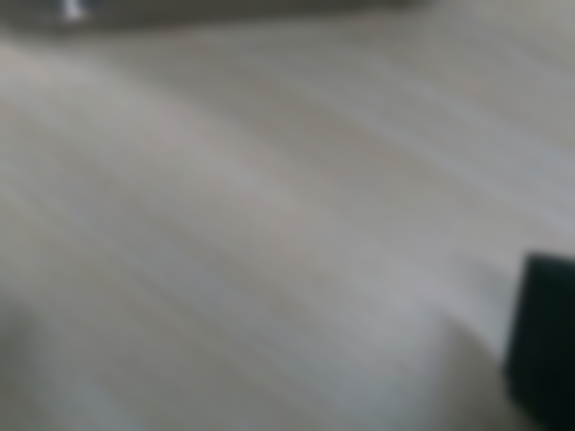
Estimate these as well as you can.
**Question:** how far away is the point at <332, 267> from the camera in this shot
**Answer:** ~4.3 in

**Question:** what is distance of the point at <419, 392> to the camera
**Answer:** ~4.0 in

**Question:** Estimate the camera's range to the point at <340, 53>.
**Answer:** ~5.4 in

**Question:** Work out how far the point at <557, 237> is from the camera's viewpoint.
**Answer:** ~4.8 in

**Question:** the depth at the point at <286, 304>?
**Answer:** ~4.2 in

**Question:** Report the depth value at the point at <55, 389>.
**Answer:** ~3.6 in

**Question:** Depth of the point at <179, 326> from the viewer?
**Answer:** ~3.9 in

